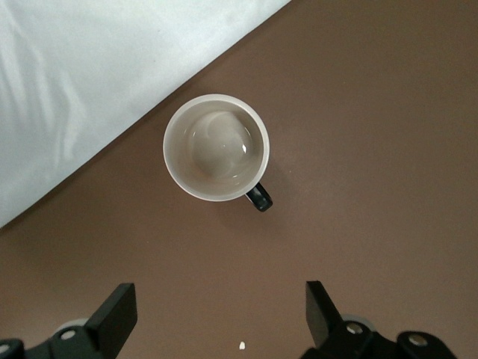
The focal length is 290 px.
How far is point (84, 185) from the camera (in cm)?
34.9
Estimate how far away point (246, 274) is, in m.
0.36
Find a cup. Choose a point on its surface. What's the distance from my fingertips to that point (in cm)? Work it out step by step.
Where the fingertips would meet: pixel (221, 286), depth ≈ 16.4 cm
Cup: pixel (216, 137), depth ≈ 33.8 cm
Ahead = object depth - fingertip depth = 33.8 - 16.4 = 17.4 cm
Right of the fingertips ≈ -1.7 cm
Down from the fingertips ≈ -11.0 cm
Distance = √(ahead² + right² + down²) = √(17.4² + (-1.7)² + (-11.0)²) = 20.7 cm
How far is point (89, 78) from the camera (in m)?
0.33
